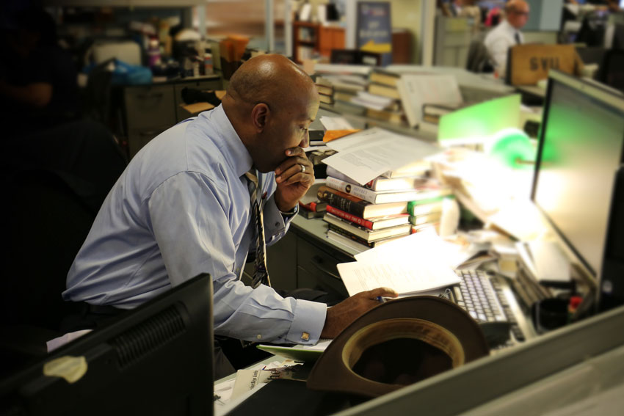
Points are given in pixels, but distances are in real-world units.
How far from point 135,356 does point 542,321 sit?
1.88 ft

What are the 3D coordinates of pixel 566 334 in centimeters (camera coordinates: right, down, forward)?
(35, 18, 74)

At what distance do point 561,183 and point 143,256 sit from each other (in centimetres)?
93

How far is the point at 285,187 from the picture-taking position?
1323 millimetres

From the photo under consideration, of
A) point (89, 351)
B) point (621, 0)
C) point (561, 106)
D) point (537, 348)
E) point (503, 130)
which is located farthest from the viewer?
point (621, 0)

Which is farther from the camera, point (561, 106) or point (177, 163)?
point (561, 106)

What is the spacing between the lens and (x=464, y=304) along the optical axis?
3.34ft

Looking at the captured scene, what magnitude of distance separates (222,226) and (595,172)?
0.71 meters

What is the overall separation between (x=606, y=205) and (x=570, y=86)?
517 mm

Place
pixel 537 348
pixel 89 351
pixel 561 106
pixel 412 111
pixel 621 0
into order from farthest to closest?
pixel 621 0 → pixel 412 111 → pixel 561 106 → pixel 537 348 → pixel 89 351

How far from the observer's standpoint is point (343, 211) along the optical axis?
1409 millimetres

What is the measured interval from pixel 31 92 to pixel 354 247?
2102 millimetres

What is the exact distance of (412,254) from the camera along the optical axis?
1.28m

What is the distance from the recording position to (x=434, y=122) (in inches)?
100

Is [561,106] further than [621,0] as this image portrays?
No

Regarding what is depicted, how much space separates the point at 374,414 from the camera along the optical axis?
606 mm

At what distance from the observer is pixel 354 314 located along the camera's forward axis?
3.58 ft

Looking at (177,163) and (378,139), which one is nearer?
(177,163)

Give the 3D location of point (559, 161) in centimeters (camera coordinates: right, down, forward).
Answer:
(57, -11, 121)

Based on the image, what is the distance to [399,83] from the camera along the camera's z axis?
8.79 feet

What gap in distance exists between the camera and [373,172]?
50.6 inches

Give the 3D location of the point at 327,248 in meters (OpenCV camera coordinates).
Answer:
(0.04, 0.11, 1.46)

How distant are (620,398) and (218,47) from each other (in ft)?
3.28
